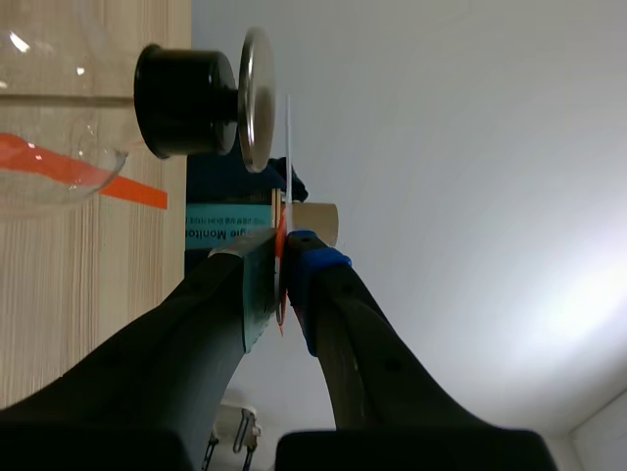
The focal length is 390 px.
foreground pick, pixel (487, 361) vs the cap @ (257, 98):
the cap @ (257, 98)
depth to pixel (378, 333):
7.5 cm
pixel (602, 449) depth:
196.6 cm
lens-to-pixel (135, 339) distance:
6.8 cm
